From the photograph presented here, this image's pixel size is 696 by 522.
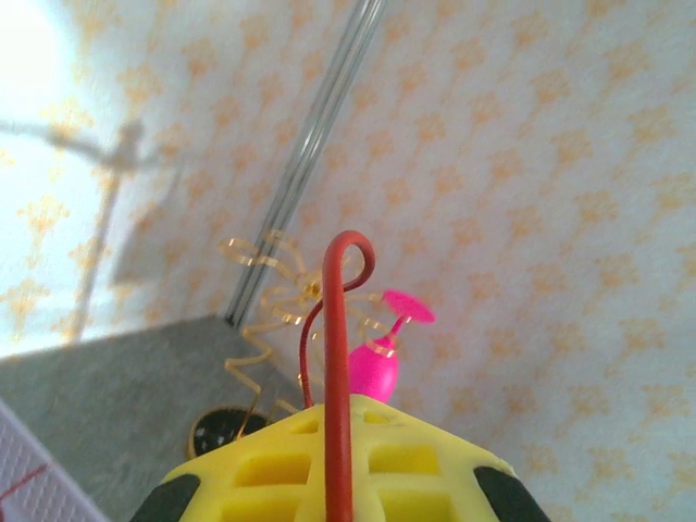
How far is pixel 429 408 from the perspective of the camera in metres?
0.756

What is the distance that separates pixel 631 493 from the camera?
60.8 cm

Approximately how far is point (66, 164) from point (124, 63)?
0.140m

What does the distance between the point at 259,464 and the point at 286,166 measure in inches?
31.37

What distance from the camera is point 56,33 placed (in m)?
0.435

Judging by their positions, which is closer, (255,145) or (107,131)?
(107,131)

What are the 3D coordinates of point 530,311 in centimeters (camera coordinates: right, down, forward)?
(29.1, 7.7, 66.1)

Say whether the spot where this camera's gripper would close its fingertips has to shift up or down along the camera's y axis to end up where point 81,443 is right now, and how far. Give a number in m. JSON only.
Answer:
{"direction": "down", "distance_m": 0.190}

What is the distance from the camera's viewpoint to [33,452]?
413mm

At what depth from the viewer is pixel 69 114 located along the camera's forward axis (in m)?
0.486

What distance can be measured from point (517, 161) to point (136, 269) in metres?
0.623

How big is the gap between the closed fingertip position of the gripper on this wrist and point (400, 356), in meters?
0.703

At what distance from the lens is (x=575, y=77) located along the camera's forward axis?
60.4 centimetres

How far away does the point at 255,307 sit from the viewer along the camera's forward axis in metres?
0.939

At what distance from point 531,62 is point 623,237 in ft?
0.946

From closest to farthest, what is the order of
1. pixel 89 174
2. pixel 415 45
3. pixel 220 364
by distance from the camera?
pixel 89 174 < pixel 415 45 < pixel 220 364

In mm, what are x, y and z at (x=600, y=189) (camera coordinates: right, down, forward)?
(365, -102, 600)

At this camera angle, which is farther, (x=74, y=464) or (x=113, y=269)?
(x=113, y=269)

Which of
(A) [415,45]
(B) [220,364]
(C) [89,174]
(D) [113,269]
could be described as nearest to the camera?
(C) [89,174]

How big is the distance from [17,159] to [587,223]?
731mm

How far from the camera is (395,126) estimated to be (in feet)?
2.456

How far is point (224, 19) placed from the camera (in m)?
0.567

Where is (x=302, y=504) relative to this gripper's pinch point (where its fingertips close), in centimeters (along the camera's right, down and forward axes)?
(-0.7, -0.2, -3.7)

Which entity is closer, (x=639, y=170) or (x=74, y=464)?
(x=74, y=464)

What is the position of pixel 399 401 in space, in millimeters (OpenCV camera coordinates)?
(104, 256, 783)

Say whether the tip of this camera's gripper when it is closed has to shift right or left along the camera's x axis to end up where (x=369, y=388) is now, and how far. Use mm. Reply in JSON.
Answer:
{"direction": "right", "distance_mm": 34}

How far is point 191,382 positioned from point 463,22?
730mm
